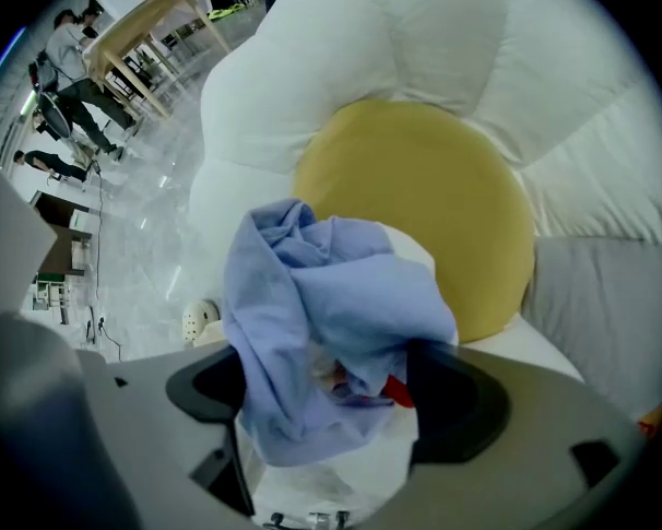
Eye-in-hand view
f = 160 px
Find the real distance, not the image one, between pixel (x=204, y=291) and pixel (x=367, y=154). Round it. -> 20 inches
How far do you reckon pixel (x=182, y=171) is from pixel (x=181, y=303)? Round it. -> 19 inches
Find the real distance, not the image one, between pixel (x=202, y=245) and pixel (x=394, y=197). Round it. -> 20 inches
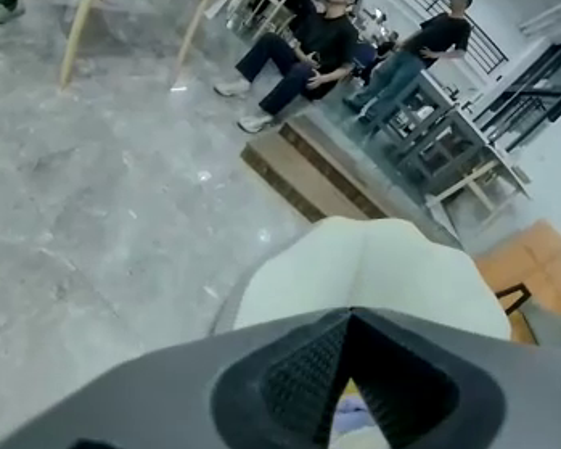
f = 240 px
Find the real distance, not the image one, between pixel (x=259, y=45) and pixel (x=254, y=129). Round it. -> 19 inches
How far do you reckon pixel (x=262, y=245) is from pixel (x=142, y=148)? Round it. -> 21 inches
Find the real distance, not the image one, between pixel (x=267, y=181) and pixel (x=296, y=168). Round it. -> 6 inches
